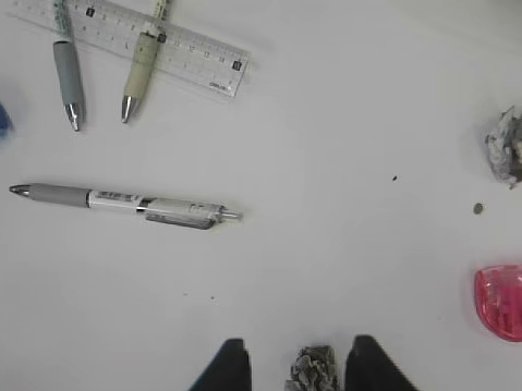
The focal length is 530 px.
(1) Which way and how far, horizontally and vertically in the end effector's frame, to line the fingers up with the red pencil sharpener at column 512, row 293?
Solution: Right by 11.9 centimetres / down by 7.1 centimetres.
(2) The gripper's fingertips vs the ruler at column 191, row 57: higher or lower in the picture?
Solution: Lower.
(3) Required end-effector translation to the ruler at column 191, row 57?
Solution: Left by 5.8 centimetres / up by 3.9 centimetres / forward by 24.8 centimetres.
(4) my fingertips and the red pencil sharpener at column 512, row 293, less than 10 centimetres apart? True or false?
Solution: False.
